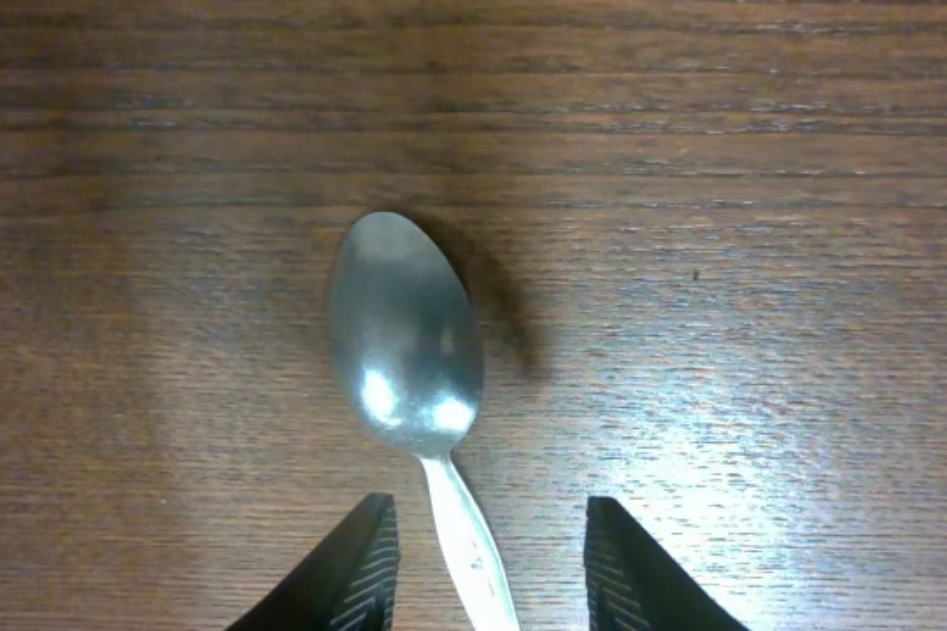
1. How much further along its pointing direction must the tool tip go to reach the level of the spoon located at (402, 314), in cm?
1.8
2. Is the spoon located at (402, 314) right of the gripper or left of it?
left
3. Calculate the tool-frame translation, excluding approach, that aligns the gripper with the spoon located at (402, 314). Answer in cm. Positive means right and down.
-1.4, -3.0
